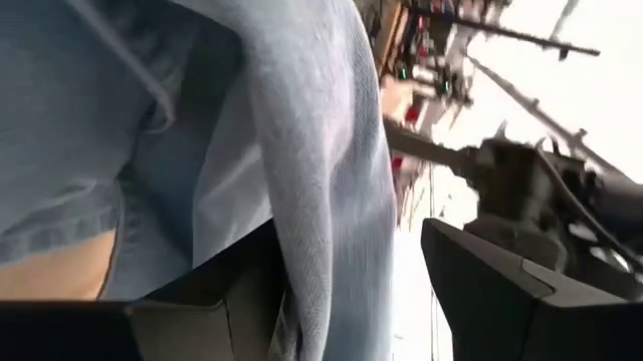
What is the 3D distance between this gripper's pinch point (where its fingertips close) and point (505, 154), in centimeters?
27.0

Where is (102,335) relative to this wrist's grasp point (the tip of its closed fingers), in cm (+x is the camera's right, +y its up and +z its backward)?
(-3.4, 0.2, 7.4)

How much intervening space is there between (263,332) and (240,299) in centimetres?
1.9

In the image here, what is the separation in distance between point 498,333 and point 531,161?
0.927 ft

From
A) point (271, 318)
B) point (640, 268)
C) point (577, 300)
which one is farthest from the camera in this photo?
point (640, 268)

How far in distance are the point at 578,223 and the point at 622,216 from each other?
0.031 meters

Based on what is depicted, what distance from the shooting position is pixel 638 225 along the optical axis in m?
0.258

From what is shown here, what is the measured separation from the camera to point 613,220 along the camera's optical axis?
0.870 feet

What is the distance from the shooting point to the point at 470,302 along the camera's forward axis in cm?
7.7

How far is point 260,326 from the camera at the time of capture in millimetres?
78

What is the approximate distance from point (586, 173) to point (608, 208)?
37 mm

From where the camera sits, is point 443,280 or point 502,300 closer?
point 502,300

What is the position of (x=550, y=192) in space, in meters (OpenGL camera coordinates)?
(0.201, -0.009, -0.282)

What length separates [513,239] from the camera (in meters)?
0.212

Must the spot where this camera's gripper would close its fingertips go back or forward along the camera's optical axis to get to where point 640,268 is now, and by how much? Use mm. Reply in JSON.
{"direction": "forward", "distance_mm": 143}

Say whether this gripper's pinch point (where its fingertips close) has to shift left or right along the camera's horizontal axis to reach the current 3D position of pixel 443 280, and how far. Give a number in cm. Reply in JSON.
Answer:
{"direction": "right", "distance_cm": 2.4}

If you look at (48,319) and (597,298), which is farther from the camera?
(597,298)

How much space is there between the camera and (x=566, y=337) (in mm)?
51

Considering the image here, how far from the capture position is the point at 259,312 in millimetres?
76

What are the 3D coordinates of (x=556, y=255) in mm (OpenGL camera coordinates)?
(146, -45, -199)

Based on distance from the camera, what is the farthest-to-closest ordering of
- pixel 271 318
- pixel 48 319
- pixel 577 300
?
1. pixel 271 318
2. pixel 577 300
3. pixel 48 319

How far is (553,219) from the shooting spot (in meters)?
0.274

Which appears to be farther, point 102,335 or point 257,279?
point 257,279

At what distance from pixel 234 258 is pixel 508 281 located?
57 millimetres

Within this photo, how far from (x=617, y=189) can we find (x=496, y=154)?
0.096 meters

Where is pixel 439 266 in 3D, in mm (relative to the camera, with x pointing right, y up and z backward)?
(34, -24, -92)

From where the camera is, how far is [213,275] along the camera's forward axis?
64 millimetres
